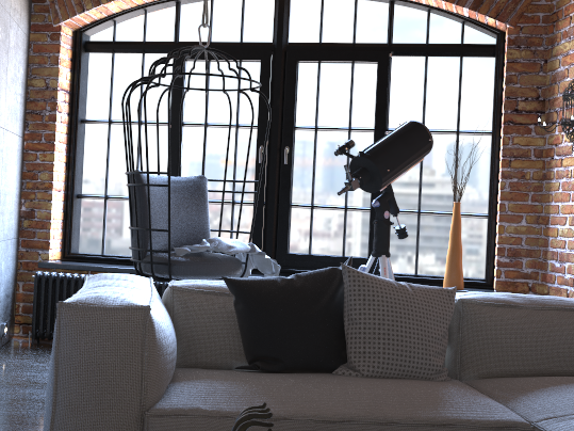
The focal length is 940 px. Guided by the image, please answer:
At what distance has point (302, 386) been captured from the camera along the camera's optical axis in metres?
2.91

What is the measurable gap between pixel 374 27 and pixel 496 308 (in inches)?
1629

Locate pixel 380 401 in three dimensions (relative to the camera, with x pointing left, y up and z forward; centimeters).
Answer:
(-27, -55, 281)

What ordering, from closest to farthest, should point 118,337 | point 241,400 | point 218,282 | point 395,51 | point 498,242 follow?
point 118,337
point 241,400
point 218,282
point 498,242
point 395,51

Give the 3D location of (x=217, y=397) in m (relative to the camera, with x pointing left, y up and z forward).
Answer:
(0.20, -0.53, 2.76)

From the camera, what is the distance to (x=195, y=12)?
43.9 m

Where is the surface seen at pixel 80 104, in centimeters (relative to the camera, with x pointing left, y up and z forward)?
(144, 77, 649)

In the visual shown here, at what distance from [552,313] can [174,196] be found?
2.03 m

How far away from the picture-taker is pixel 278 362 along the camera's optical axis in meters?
3.15

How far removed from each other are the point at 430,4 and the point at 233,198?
1785 mm

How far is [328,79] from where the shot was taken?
144 feet

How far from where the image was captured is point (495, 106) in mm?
5974

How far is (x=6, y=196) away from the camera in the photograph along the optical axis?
5.73 meters

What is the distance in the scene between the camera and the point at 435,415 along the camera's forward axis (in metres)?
2.75

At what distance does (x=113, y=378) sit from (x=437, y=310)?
1.24 meters

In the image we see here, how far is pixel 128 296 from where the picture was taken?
9.19ft

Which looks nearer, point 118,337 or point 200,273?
point 118,337

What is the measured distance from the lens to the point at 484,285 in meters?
5.97

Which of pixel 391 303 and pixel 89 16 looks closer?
pixel 391 303

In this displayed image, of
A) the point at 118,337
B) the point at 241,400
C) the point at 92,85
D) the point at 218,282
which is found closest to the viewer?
the point at 118,337

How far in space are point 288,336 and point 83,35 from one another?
3973mm

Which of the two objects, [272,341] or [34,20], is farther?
[34,20]

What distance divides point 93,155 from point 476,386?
41.3 meters
